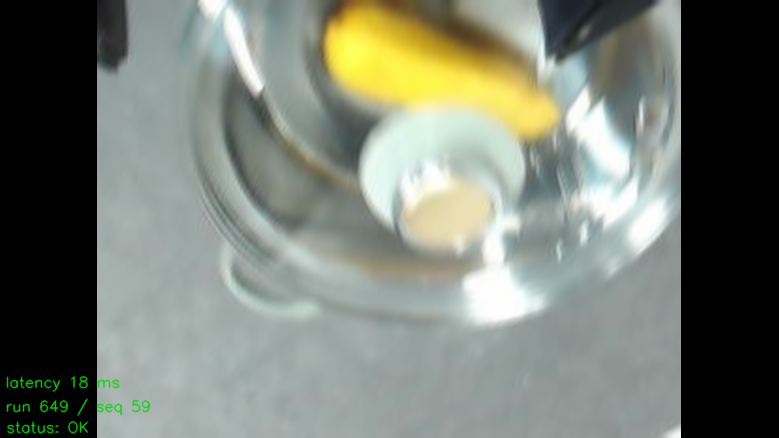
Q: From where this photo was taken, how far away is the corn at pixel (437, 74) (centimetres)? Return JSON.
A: {"result_cm": 42.8}
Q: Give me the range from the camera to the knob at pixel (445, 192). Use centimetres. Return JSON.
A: {"result_cm": 34.4}
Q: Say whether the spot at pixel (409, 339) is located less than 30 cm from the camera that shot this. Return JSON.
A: {"result": false}
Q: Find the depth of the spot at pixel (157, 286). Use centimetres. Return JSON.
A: {"result_cm": 62.6}
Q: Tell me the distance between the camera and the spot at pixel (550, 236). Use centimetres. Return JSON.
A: {"result_cm": 44.2}
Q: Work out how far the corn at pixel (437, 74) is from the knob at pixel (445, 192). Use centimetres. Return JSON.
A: {"result_cm": 10.5}
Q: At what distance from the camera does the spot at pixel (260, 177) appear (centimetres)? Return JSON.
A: {"result_cm": 44.5}
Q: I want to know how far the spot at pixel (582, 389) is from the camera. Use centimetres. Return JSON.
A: {"result_cm": 70.8}
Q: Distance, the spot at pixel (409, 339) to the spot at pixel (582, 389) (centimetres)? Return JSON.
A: {"result_cm": 15.4}
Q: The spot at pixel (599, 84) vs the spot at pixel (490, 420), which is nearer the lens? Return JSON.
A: {"result": "spot at pixel (599, 84)"}
